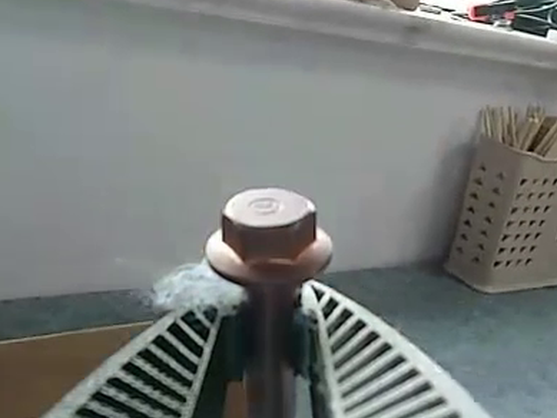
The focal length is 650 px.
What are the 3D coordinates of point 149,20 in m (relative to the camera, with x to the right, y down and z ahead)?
(-0.095, -0.140, 0.479)

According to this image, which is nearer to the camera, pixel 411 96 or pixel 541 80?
pixel 411 96

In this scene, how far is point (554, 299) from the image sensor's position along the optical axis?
70.7 cm

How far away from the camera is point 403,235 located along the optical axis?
697mm

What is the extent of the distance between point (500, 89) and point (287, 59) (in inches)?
10.30

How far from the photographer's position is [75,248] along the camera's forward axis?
0.525m

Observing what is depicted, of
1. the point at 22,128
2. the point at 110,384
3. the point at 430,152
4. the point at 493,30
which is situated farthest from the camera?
the point at 430,152

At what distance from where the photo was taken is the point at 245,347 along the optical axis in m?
0.123

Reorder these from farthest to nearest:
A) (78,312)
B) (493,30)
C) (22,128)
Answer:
(493,30) → (78,312) → (22,128)

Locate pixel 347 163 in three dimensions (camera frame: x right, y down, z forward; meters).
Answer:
(0.066, -0.044, 0.620)

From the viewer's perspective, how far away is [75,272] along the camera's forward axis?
1.750ft

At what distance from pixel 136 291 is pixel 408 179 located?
29.6 cm

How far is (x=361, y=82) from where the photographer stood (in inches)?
23.22

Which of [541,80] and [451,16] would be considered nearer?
[451,16]

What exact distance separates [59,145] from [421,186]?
1.216 feet

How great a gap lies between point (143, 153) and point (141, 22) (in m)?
0.103

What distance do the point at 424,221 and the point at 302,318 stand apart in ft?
1.985

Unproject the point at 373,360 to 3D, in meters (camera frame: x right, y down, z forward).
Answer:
(0.015, 0.024, 0.102)

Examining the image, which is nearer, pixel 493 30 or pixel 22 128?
pixel 22 128

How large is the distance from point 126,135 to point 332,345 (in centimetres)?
42.6

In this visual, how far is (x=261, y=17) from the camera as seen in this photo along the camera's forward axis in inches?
19.72

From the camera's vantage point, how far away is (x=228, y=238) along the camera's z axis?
4.55 inches

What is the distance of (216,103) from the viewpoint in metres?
0.531
